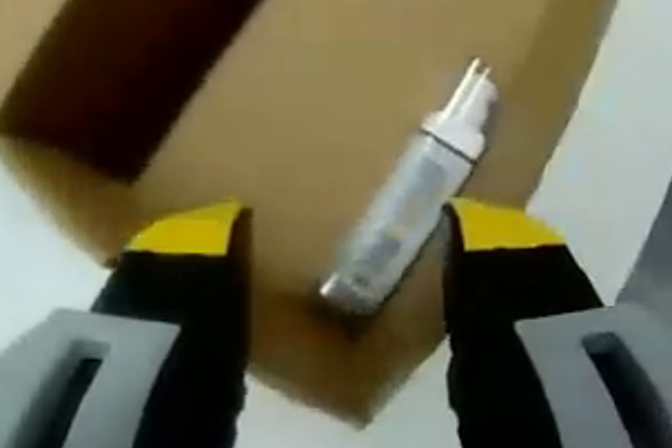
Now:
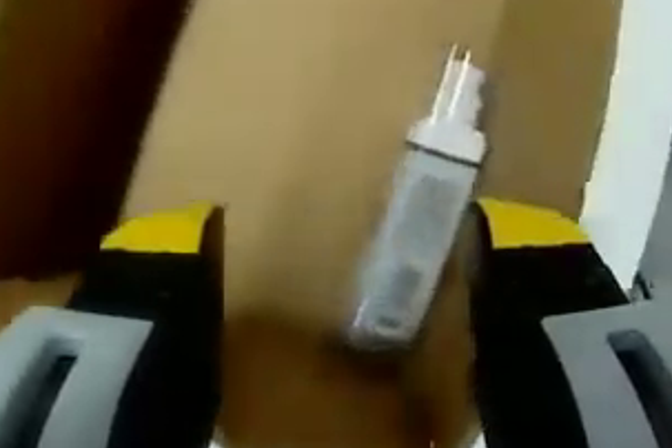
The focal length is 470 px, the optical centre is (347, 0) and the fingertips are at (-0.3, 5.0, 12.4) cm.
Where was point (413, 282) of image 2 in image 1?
[394, 250]
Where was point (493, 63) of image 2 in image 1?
[509, 86]
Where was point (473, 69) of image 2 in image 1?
[488, 83]
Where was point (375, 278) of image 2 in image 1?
[362, 241]
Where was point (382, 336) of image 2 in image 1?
[355, 292]
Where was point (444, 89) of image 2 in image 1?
[461, 92]
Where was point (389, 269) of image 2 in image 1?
[375, 235]
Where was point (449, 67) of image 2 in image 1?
[468, 76]
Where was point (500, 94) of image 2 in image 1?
[506, 108]
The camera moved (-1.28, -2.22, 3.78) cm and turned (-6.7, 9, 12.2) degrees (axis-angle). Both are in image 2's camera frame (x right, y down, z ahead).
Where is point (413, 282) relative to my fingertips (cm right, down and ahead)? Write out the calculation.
In image 1: (394, 250)
Lens distortion: too large to triangulate
Estimated depth ≈ 13.9 cm
Right of the camera ≈ 2.3 cm
Down from the camera ≈ 9.7 cm
From the fingertips = (right, down, depth) - fingertips = (2.3, 9.7, 13.9) - (-0.3, 5.0, 12.4) = (2.6, 4.7, 1.5) cm
Between the fingers? no
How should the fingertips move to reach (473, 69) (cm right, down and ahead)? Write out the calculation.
In image 1: (488, 83)
Lens distortion: small
With the camera's turn undone = (488, 83) rotated by (6.7, -9, -12.2) degrees = (418, 3)
Shift in y = 3 - 69 = -66 px
Pixels from centre = 3 - 0 = 3 px
Depth = (focal length · move down - pixels from centre · move ahead) / shift = (470 · (-2.22) - 3 · 3.78) / (-66) = (-1043.4 - 11.34) / (-66) = -1054.74 / (-66) = 16.0 cm
Right of the camera ≈ 4.4 cm
Down from the camera ≈ 2.4 cm
From the fingertips = (right, down, depth) - fingertips = (4.4, 2.4, 16.0) - (-0.3, 5.0, 12.4) = (4.7, -2.6, 3.6) cm
Between the fingers? no
